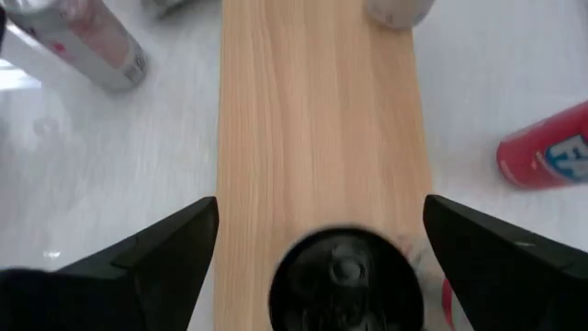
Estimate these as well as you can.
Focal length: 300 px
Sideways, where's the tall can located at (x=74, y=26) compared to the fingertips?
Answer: left by 19.0 cm
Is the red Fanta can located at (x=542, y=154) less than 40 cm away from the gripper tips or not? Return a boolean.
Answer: true
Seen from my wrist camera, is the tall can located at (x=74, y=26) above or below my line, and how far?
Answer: up by 7.8 cm
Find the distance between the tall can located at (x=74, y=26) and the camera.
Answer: roughly 24.0 cm
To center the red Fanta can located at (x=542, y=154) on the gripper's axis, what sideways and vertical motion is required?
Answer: right by 20.5 cm and down by 2.6 cm
